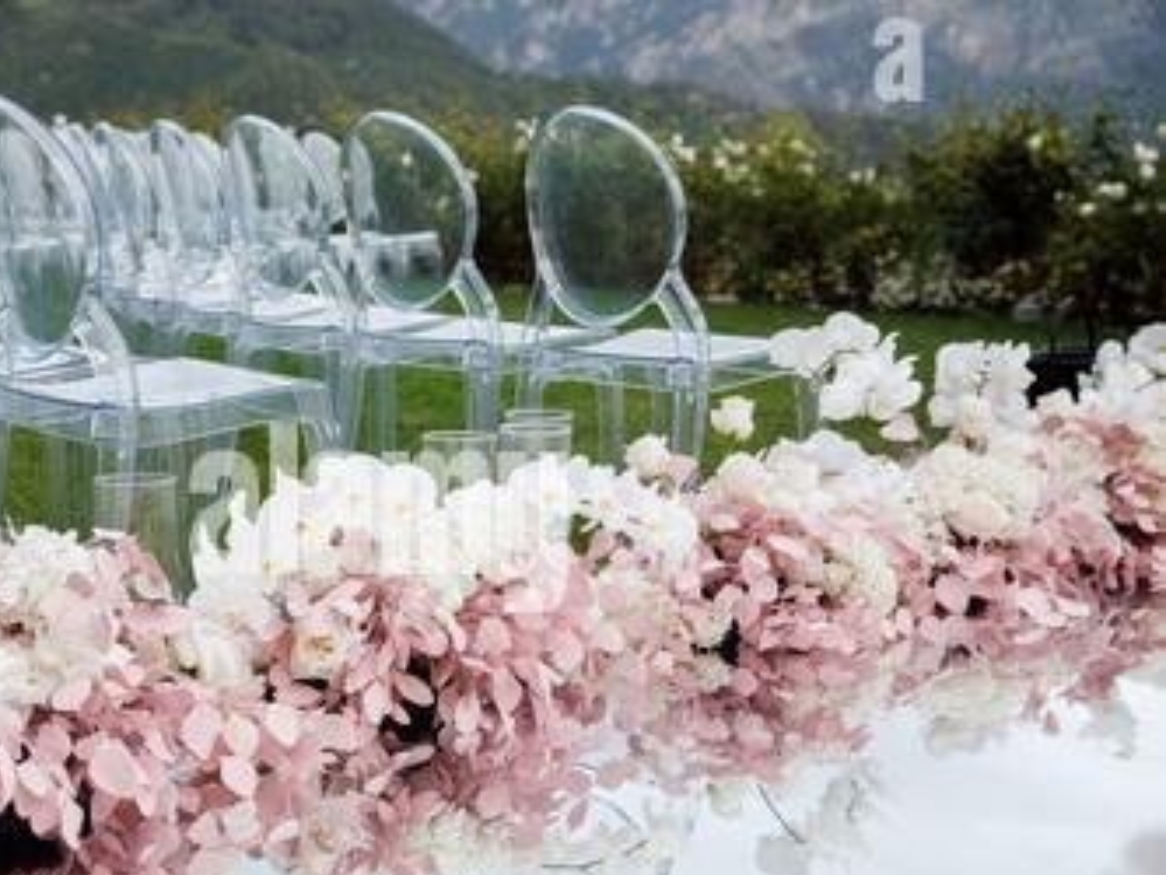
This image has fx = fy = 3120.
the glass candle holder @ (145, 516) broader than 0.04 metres Yes
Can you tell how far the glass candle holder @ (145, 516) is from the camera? Its depth is about 353.6 centimetres.
